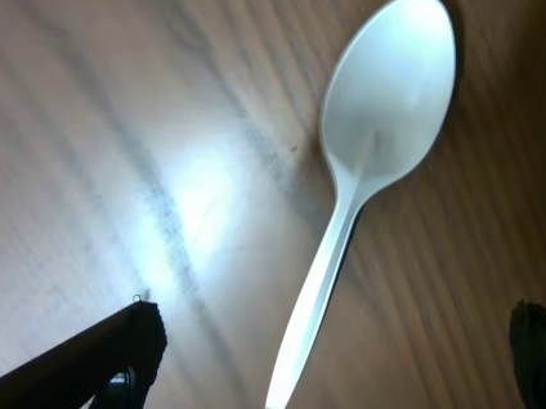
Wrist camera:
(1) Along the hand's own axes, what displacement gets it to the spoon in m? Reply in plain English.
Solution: The move is 0.02 meters right, 0.04 meters up and 0.06 meters forward.
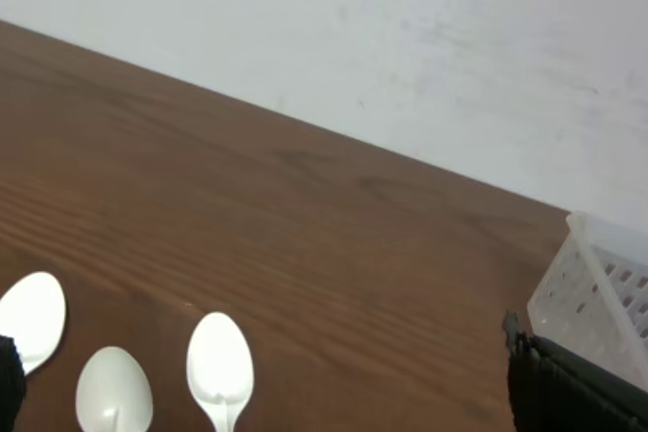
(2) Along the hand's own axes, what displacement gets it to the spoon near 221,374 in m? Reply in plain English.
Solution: The move is 0.02 meters left, 0.15 meters down and 0.14 meters forward.
